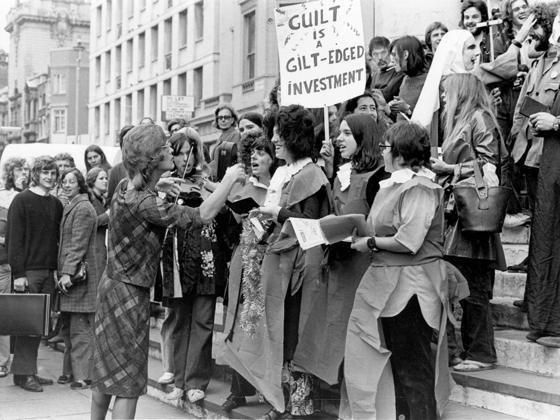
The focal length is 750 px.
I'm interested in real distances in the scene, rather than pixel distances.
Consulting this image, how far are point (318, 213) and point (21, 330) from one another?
3.60 meters

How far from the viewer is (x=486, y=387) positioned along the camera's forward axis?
453 centimetres

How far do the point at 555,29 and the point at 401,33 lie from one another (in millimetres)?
4367

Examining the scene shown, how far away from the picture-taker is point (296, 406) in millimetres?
4688

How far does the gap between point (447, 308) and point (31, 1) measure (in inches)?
1476

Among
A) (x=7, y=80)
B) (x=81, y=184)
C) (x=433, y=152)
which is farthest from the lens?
(x=7, y=80)

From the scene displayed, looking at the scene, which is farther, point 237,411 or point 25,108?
point 25,108

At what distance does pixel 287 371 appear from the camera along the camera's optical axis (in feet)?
15.6

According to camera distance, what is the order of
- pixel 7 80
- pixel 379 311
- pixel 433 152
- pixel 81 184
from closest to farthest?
pixel 379 311 < pixel 433 152 < pixel 81 184 < pixel 7 80

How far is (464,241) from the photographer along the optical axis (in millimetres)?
4874

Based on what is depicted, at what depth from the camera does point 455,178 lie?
4835 mm

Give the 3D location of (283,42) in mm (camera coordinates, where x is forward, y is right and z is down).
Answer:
(5621, 27, -1262)

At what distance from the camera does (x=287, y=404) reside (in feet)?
15.7

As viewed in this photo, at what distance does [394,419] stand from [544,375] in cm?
105

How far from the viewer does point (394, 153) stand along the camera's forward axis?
14.4ft

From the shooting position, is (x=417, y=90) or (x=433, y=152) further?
(x=417, y=90)

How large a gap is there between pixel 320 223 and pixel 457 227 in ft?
3.67

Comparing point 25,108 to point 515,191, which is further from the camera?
point 25,108

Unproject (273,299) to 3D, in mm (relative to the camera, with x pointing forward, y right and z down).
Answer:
(4828, -45, 577)

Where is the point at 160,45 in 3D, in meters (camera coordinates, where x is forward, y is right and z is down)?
(24.91, -4.01, -5.51)

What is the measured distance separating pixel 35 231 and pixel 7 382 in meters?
1.61

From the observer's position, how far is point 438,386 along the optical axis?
4.20 meters

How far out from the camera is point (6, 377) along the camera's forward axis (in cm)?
784
